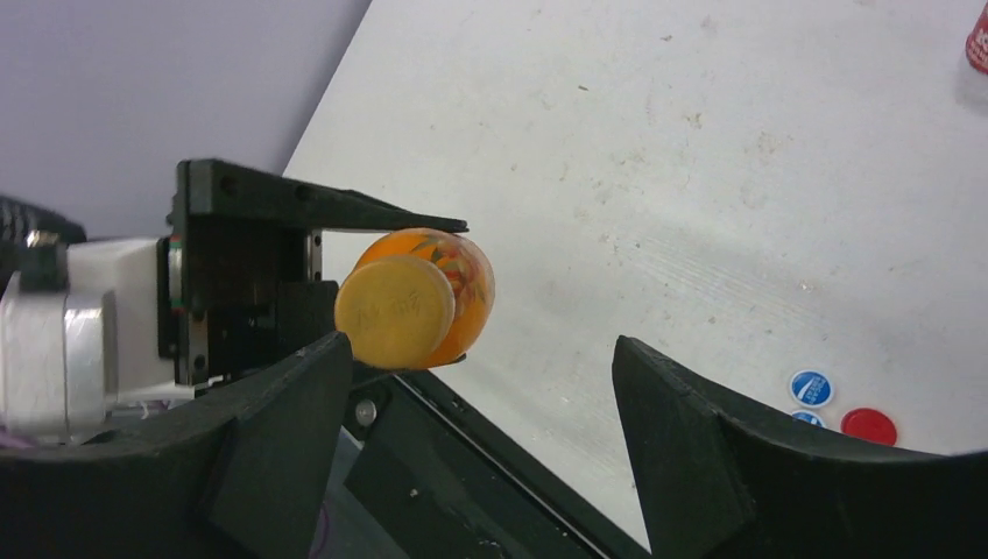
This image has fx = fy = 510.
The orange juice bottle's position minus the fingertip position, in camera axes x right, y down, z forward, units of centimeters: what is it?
(-2.2, -1.4, 2.2)
